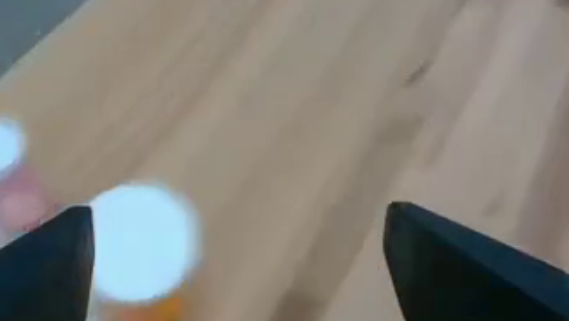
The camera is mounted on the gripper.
### is point (160, 58) nearer to camera compared to point (44, 188)
Yes or no?
No

### is point (153, 118) nearer to camera compared to point (483, 178)
Yes or no?
Yes

### is point (51, 102) nearer to camera compared to point (157, 13)
Yes or no?
Yes

### Give me the depth of point (64, 262). Report lengths in inches. Roughly is fine. Number only.
3

### Measure how far point (153, 118) and point (157, 13) are from each other. Report lengths in inches. Roughly is fine. Number only.
3

